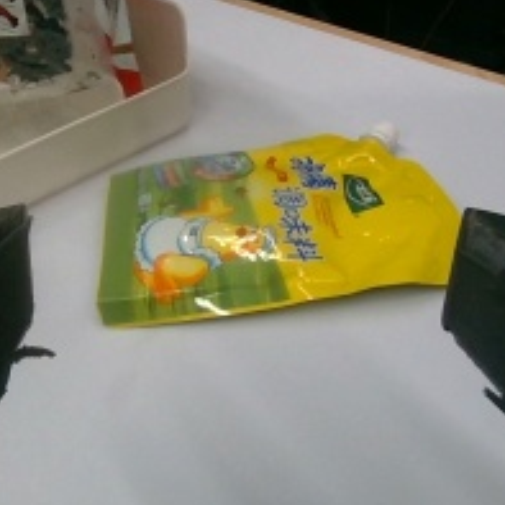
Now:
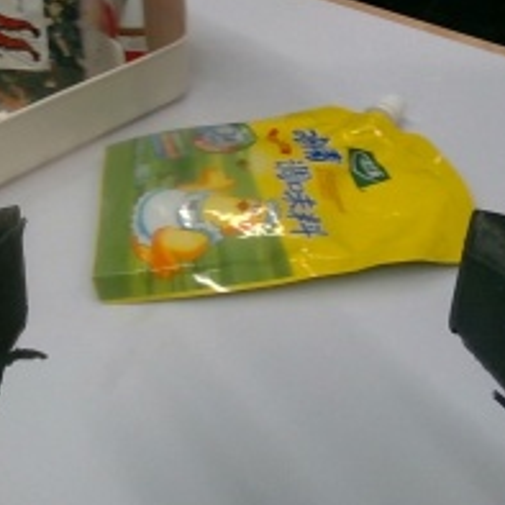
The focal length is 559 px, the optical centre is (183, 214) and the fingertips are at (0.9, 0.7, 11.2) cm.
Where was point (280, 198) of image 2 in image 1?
[277, 224]
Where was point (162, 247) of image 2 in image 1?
[164, 272]
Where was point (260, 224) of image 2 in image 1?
[258, 249]
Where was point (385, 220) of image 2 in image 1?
[379, 244]
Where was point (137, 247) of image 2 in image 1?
[139, 273]
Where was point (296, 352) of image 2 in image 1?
[293, 372]
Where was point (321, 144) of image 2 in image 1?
[317, 172]
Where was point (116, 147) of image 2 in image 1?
[120, 176]
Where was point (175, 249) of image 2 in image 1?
[176, 275]
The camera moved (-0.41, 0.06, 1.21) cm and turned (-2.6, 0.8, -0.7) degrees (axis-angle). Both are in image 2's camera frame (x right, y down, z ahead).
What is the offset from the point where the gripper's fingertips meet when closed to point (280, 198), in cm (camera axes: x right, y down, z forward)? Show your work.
In image 1: (277, 224)
Lens distortion: small
Without the rotation = (277, 224) rotated by (2.6, -0.8, 0.7) degrees = (269, 200)
Disparity in x = 269 - 280 = -11 px
Pixels from centre = 269 - 183 = 86 px
Depth = (focal length · move right - pixels from centre · move ahead) / disparity = (559 · (-0.41) - 86 · 1.21) / (-11) = (-229.19 - 104.06) / (-11) = -333.25 / (-11) = 30.3 cm
Right of the camera = (x - centre x) · depth / focal length = (280 - 183) · 30.3 / 559 = 5.3 cm
Down from the camera = (y - centre y) · depth / focal length = (198 - 214) · 30.3 / 559 = -0.9 cm
Offset = (right, down, depth) - fingertips = (5.3, -0.9, 30.3) - (0.9, 0.7, 11.2) = (4.4, -1.6, 19.1) cm
Between the fingers? no
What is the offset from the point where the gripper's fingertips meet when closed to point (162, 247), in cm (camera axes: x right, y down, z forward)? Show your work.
In image 1: (164, 272)
Lens distortion: small
Without the rotation = (164, 272) rotated by (2.6, -0.8, 0.7) degrees = (156, 246)
Disparity in x = 156 - 162 = -6 px, too small to triangulate
Depth ≈ 28.6 cm
Right of the camera = (x - centre x) · depth / focal length = (162 - 183) · 28.6 / 559 = -1.1 cm
Down from the camera = (y - centre y) · depth / focal length = (247 - 214) · 28.6 / 559 = 1.7 cm
Offset = (right, down, depth) - fingertips = (-1.1, 1.7, 28.6) - (0.9, 0.7, 11.2) = (-2.0, 1.0, 17.4) cm
Between the fingers? no
